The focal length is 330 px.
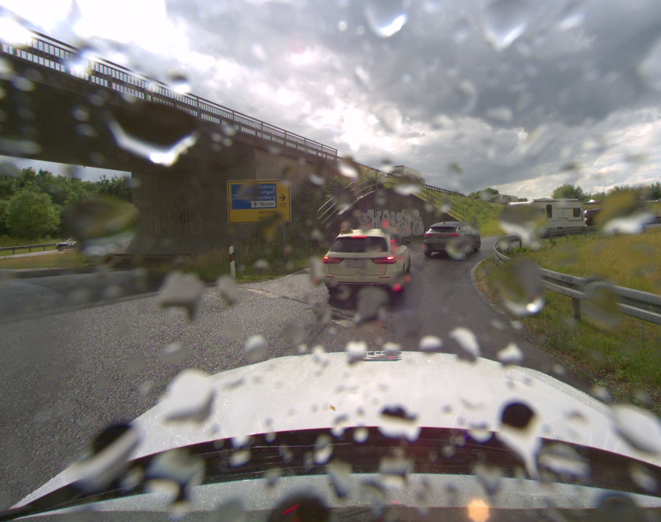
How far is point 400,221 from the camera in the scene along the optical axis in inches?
892

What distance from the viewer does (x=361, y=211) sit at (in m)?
19.9

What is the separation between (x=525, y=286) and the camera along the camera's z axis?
7.02 m

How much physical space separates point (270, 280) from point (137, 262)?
1413 centimetres

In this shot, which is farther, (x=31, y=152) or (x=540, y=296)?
(x=31, y=152)

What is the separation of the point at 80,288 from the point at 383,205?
15917 millimetres

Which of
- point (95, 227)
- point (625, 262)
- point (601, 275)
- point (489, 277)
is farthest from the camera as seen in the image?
point (95, 227)

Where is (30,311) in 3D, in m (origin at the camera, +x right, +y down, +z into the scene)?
(-5.89, 0.94, 7.53)

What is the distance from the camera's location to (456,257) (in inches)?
528

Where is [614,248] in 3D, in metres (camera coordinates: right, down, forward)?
(12.96, -0.51, 13.55)

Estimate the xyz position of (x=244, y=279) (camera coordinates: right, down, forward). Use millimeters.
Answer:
(-2557, 530, 10676)

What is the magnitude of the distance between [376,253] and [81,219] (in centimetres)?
6711

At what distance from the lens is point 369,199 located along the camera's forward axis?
2057 centimetres

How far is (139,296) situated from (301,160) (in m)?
16.2

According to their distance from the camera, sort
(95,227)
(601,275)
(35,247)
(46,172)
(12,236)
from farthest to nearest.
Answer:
(46,172) > (95,227) > (12,236) > (35,247) > (601,275)

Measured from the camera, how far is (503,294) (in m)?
6.41

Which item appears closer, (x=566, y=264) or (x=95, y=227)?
(x=566, y=264)

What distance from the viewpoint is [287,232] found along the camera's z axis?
19204 mm

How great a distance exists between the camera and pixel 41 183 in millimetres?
69204

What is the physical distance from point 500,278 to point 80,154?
64.1 ft

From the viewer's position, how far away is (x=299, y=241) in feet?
57.9

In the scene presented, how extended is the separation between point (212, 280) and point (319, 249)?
256 inches
